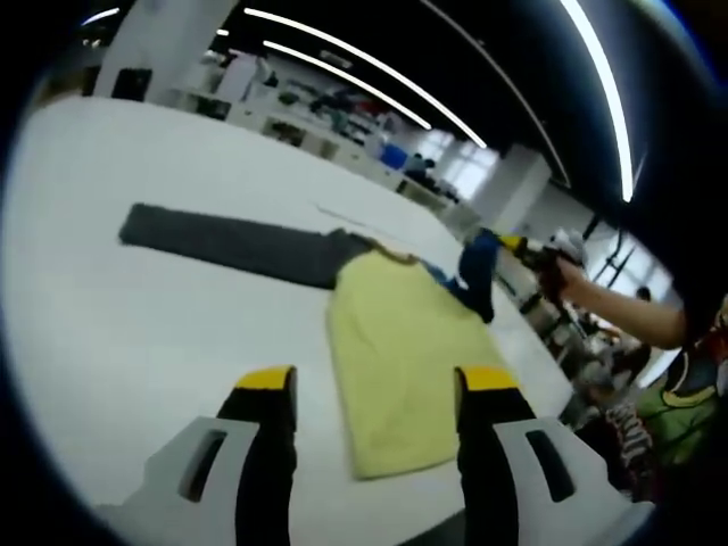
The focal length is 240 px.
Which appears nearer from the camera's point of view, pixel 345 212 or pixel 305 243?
pixel 305 243

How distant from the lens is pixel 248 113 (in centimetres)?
158.9

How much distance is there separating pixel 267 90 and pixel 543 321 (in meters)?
3.215

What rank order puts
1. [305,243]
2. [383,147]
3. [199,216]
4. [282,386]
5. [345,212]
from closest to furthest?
[282,386]
[199,216]
[305,243]
[345,212]
[383,147]

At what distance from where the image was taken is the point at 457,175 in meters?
5.215

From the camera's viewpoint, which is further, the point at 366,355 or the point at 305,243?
the point at 305,243

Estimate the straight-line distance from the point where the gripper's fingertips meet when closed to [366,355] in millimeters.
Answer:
142

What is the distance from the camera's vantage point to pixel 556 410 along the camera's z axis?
355 millimetres

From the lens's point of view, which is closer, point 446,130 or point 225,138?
point 225,138

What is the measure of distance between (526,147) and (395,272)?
485.9 cm

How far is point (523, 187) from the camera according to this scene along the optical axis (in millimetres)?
3596

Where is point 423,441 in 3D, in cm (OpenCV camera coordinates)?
(5.0, 17.7, 19.4)

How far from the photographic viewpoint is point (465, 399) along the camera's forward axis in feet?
0.260

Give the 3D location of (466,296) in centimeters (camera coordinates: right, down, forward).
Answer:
(20.7, 6.5, 51.2)

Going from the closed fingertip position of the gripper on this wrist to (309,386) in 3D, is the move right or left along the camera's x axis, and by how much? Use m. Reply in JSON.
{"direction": "left", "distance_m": 0.055}

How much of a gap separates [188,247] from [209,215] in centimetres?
8.6

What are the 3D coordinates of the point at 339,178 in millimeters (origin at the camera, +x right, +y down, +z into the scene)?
(-131, -335, 861)

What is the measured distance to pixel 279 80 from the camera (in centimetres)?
421.1

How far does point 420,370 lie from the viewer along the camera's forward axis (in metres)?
0.281

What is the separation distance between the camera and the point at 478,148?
192.38 inches

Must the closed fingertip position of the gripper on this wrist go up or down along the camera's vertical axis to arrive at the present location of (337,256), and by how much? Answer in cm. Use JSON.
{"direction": "up", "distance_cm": 6.8}

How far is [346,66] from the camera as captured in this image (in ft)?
14.094

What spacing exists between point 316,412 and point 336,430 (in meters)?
0.023

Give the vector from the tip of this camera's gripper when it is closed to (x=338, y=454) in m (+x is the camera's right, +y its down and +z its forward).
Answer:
(-0.026, 0.099, 0.025)

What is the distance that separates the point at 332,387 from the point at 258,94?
2.380 metres

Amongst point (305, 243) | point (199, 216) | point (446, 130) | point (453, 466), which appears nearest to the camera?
point (453, 466)

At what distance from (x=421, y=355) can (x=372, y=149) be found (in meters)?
2.958
